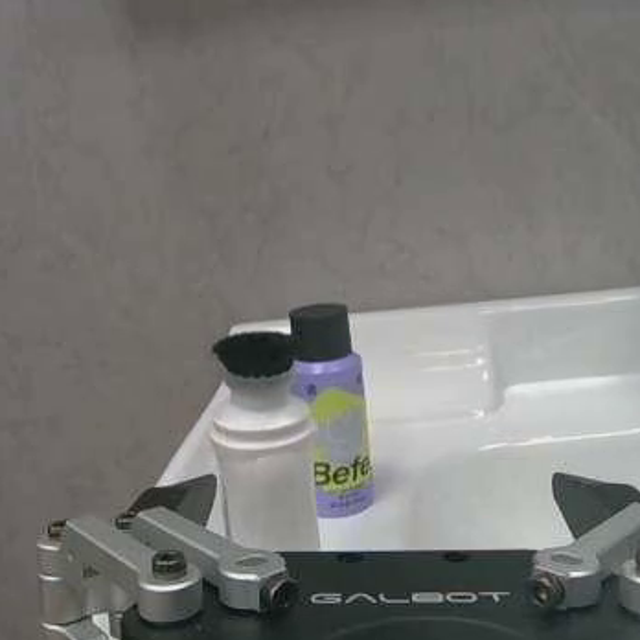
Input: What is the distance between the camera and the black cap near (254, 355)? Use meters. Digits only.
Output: 0.265
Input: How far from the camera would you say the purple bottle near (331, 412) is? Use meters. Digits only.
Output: 0.411
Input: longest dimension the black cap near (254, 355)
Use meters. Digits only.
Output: 0.028
